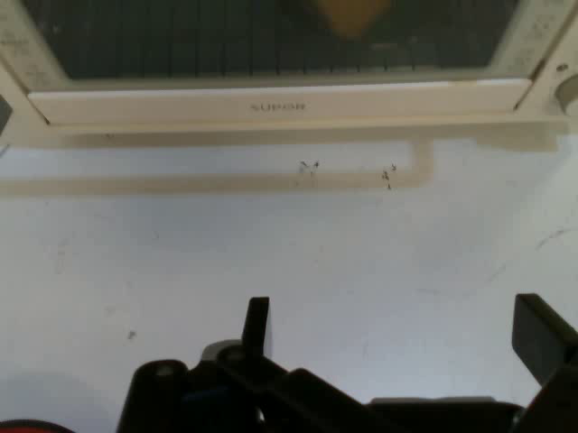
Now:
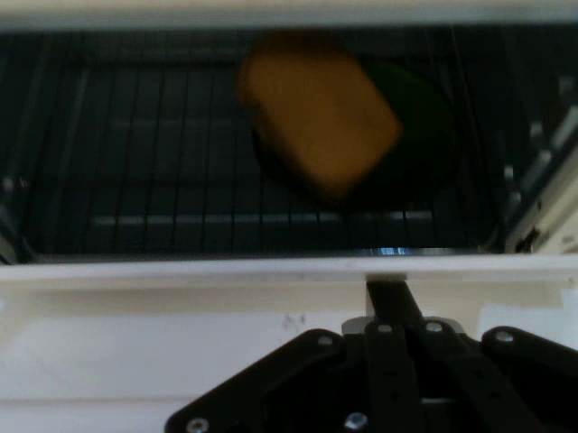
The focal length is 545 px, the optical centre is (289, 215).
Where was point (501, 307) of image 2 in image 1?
[499, 150]
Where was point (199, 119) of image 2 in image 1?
out of view
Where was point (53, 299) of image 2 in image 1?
[91, 144]
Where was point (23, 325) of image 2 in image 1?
[66, 165]
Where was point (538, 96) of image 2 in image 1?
out of view
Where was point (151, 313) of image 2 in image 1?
[179, 157]
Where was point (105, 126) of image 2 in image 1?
out of view
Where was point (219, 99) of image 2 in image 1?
out of view
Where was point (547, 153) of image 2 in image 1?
out of view
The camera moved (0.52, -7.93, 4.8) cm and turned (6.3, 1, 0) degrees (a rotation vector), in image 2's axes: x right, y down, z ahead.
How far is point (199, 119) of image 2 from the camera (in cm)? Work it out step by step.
Same point in image 1: out of view, so can't triangulate
Depth: about 53.9 cm
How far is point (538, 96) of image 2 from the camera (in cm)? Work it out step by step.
Same point in image 1: out of view, so can't triangulate
Depth: about 35.7 cm
